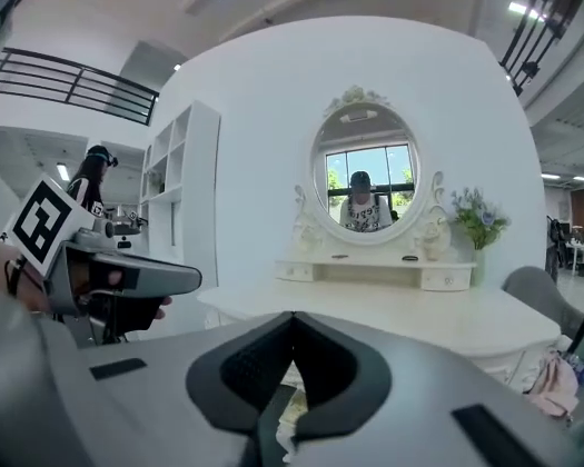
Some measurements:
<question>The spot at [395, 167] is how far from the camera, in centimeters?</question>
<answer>60.1 cm.</answer>
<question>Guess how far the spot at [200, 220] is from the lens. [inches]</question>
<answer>42.0 in.</answer>
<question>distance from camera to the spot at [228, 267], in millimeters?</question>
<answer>1086 mm.</answer>
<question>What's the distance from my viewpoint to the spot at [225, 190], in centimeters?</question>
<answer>107.7 cm.</answer>
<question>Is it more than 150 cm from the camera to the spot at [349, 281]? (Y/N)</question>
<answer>N.</answer>
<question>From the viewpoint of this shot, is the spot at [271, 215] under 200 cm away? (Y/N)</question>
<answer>Y.</answer>
